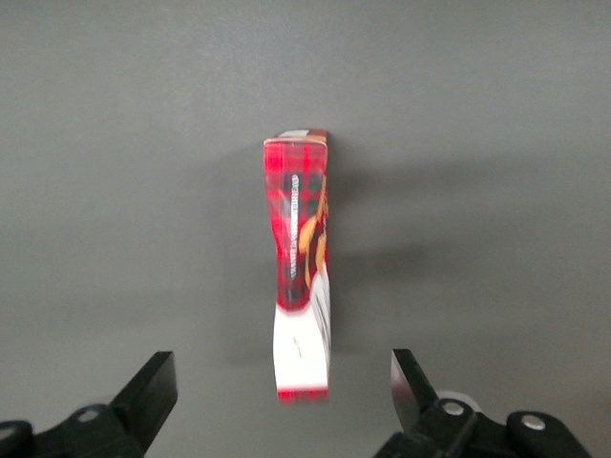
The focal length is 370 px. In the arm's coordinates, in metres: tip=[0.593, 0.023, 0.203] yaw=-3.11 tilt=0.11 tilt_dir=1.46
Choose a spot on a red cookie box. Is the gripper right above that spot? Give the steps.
Red cookie box: at (301, 267)
Going straight down, the gripper lands at: (291, 272)
Offset right in the picture ≈ 0.007 m
Offset up in the picture ≈ 0.003 m
Picture right, in the arm's axes = (cos(yaw), sin(yaw)) = (cos(-3.11), sin(-3.11)) = (-1.000, -0.032)
Picture up, in the arm's axes = (-sin(yaw), cos(yaw)) = (0.032, -1.000)
Move = offset right × picture right + offset up × picture up = 0.007 × (-1.000, -0.032) + 0.003 × (0.032, -1.000) = (-0.007, -0.003) m
Goal = tip + move = (0.593, 0.023) + (-0.007, -0.003) = (0.586, 0.020) m
Distance to move = √((-0.007)² + (-0.003)²) = 0.008 m
Lined up (within 0.02 m)? 0.008 < 0.02, so yes
